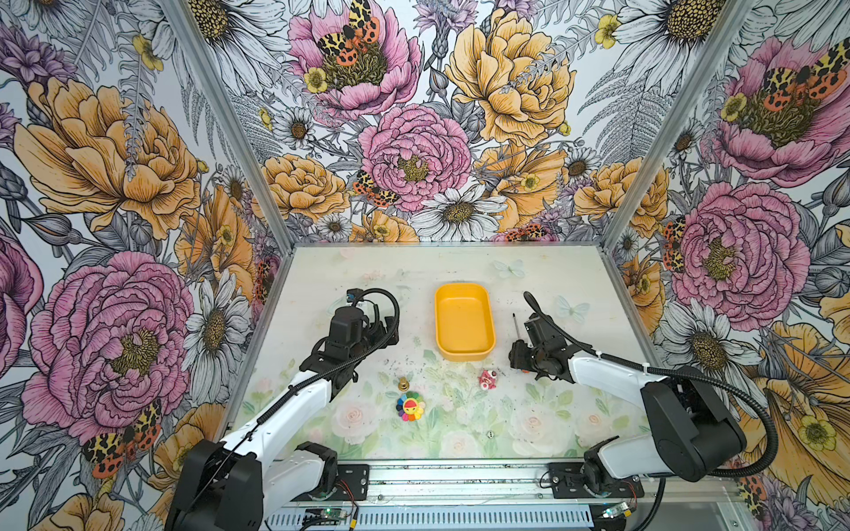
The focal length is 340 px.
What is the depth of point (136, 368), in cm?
63.8
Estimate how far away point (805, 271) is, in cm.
61.5
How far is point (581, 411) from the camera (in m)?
0.859
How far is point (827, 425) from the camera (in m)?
0.582
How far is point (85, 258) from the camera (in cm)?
54.6
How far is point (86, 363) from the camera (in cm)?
54.8
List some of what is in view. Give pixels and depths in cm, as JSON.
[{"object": "pink red small toy", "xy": [487, 379], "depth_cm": 86.4}, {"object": "rainbow flower toy", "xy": [410, 405], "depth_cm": 85.1}]
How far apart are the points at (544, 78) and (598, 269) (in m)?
0.657
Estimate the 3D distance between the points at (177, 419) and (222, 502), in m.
0.459
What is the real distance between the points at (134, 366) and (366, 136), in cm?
75.5
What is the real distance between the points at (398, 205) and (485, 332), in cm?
51.5
